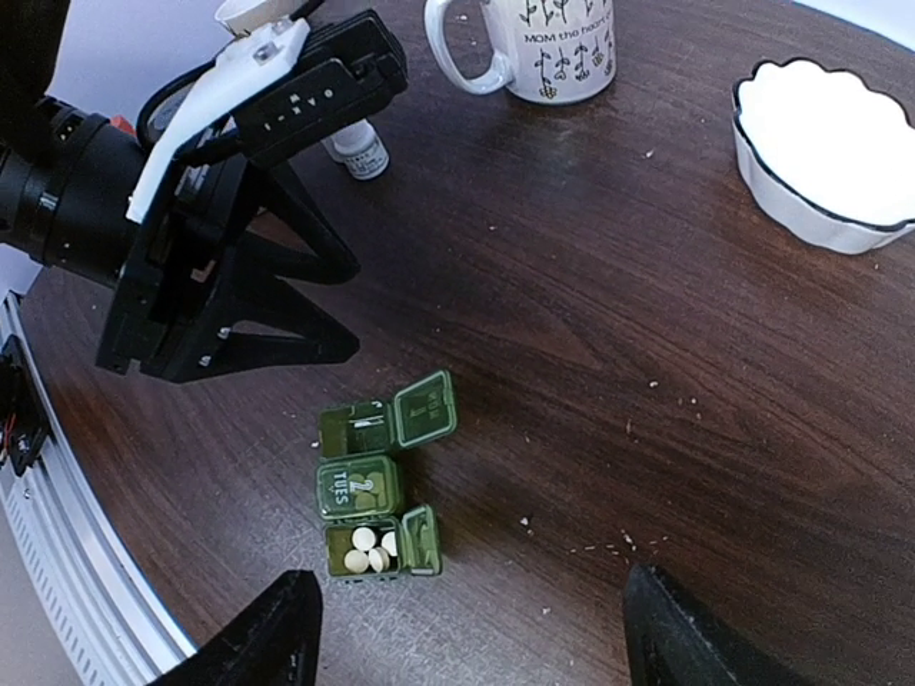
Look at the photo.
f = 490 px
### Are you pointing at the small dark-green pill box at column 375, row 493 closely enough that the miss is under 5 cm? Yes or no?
no

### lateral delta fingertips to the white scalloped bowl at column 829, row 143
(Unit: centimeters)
right 23.7 cm

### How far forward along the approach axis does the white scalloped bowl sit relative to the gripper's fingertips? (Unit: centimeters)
20.7 cm

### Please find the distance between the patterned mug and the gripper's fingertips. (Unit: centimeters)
29.6 cm

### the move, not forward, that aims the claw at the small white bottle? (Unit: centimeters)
left 7.3 cm / up 8.3 cm

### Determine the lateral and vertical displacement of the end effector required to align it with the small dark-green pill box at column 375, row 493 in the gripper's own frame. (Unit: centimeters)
left 4.3 cm / down 6.3 cm

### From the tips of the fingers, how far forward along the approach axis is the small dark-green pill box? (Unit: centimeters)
10.4 cm

